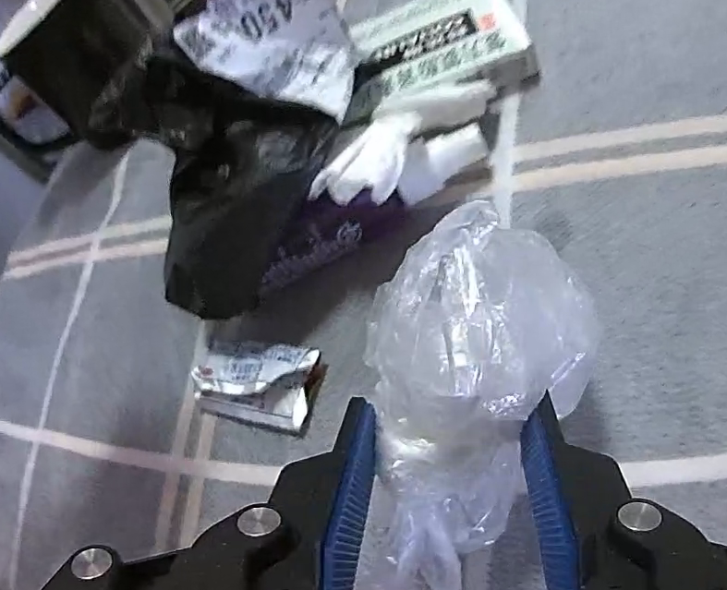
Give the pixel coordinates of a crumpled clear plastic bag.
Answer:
(478, 308)

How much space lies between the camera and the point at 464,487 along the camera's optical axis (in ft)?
0.367

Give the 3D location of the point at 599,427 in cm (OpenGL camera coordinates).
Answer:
(7.0, -4.0, -15.6)

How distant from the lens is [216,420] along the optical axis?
0.224m

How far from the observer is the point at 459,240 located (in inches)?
4.60

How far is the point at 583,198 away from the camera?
0.193 meters

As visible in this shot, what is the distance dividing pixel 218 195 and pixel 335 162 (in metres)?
0.049

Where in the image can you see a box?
(441, 31)

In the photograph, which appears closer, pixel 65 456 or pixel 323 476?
pixel 323 476

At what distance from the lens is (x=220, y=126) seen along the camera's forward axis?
21.4 centimetres

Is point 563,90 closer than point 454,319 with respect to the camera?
No

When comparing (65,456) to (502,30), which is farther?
(65,456)

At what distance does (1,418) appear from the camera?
295 mm

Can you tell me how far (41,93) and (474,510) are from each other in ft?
1.174

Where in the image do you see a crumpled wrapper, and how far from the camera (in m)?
(256, 382), 0.208 m

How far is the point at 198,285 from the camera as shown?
0.208 meters

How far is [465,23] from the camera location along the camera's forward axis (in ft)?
0.775

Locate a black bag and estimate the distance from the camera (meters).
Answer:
(237, 179), 0.203 meters

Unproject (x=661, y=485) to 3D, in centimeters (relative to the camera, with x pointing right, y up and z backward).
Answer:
(8.3, -5.6, -14.0)

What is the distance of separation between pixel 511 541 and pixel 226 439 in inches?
4.62

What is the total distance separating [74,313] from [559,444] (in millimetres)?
290
